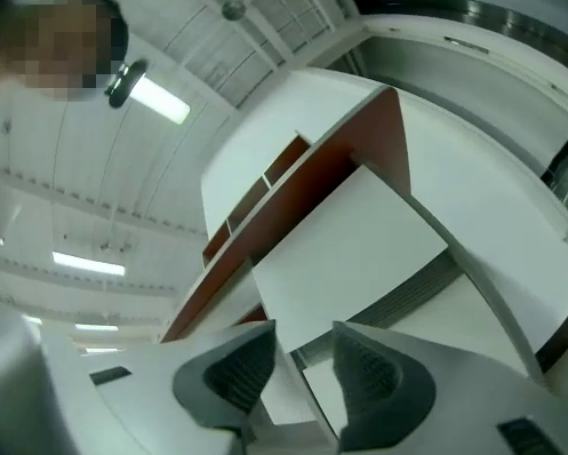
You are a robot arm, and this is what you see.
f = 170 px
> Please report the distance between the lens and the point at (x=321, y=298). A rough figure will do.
Roughly 0.16 m
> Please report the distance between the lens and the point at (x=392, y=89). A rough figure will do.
Roughly 0.14 m
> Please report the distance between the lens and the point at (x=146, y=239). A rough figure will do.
Roughly 2.49 m
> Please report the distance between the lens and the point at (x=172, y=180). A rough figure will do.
Roughly 2.09 m
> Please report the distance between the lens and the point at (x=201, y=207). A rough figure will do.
Roughly 2.60 m
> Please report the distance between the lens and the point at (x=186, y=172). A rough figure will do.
Roughly 2.11 m
